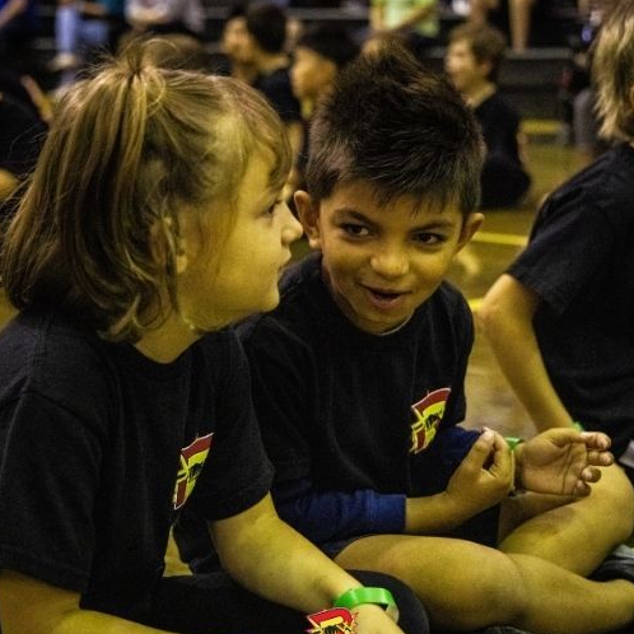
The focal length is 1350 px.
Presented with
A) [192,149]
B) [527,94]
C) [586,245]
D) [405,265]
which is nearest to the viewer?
[192,149]

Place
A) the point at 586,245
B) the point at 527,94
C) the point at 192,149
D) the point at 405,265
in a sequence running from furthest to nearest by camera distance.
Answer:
the point at 527,94 → the point at 586,245 → the point at 405,265 → the point at 192,149

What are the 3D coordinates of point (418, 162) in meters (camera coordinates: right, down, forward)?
(0.10, -0.16, 1.39)

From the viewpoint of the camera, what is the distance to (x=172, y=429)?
3.98 feet

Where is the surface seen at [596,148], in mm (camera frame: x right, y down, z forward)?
(775, -468, 3729)

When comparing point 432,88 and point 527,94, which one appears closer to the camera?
point 432,88

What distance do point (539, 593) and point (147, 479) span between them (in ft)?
1.61

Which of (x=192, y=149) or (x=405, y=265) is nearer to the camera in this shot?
(x=192, y=149)

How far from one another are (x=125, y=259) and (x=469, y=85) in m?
3.80

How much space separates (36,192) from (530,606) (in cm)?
68

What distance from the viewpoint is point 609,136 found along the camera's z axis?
205 centimetres

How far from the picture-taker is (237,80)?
4.10ft

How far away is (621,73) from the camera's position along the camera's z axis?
1.90 metres

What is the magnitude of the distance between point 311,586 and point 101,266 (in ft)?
1.27

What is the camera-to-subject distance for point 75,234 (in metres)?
1.14

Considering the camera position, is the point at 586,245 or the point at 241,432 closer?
the point at 241,432

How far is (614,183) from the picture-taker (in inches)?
72.6

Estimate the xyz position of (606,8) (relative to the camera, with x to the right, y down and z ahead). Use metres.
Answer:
(0.55, -0.59, 2.57)

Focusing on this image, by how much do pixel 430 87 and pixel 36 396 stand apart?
0.58 metres

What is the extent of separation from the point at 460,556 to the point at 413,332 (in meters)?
0.25

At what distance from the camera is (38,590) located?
1.11 metres

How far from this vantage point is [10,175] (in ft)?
10.2

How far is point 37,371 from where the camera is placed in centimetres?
110
